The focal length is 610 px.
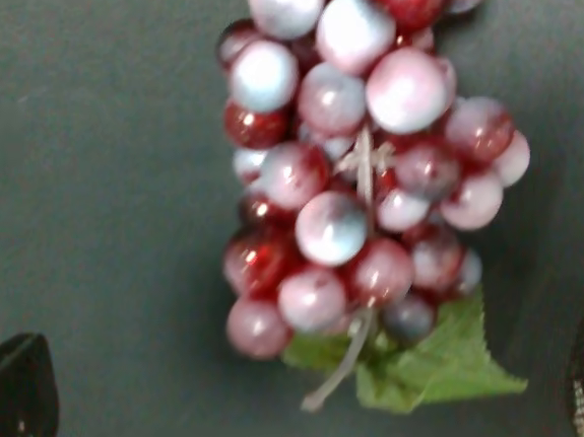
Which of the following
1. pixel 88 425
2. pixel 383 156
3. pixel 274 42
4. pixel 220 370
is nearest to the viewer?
pixel 88 425

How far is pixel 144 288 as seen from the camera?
0.702 ft

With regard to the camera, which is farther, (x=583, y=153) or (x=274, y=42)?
(x=583, y=153)

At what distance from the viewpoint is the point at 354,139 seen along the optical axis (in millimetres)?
175

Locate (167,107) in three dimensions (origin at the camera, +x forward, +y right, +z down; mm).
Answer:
(197, -40, -35)

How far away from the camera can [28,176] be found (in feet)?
0.650

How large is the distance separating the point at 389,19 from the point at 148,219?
4.16 inches

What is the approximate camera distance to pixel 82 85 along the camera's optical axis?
7.55 inches

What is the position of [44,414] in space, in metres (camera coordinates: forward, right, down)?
(0.094, -0.038, 0.030)

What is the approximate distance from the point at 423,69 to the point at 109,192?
0.113m

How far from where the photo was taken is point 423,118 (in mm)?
140

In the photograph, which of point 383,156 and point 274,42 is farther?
point 383,156

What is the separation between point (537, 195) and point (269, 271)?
0.369 ft

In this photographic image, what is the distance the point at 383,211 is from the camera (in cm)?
17.8

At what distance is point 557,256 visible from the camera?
0.229 metres

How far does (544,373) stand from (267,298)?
7.7 centimetres

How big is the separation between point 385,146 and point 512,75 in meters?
0.062

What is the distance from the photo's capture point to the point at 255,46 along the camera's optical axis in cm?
15.3

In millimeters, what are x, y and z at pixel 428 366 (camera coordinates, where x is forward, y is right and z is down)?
(186, 41, 45)

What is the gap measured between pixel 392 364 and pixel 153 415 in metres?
0.097

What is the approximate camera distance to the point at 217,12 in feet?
0.623

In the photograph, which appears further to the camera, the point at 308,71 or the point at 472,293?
the point at 472,293

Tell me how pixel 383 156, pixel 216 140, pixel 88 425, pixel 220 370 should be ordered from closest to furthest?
pixel 88 425
pixel 383 156
pixel 216 140
pixel 220 370
